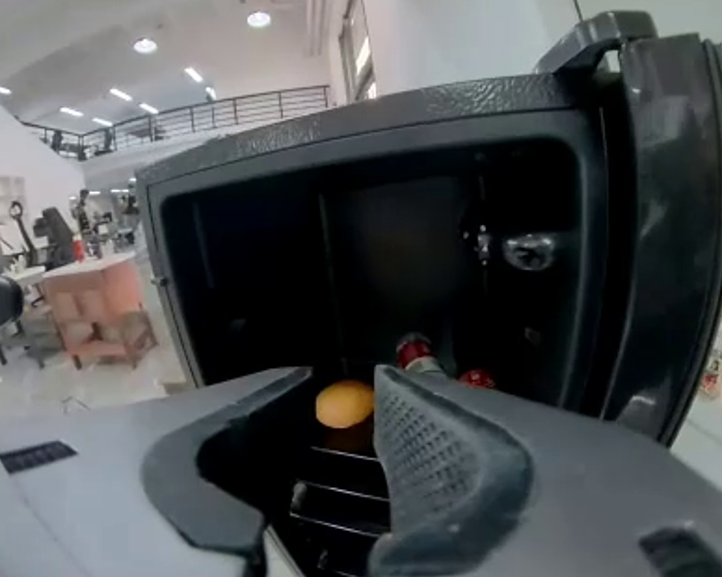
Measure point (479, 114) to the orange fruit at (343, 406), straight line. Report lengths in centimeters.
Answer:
About 41.6 centimeters
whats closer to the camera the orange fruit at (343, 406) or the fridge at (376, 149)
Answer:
The fridge
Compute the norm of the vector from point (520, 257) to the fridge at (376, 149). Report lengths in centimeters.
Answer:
About 12.7 centimeters
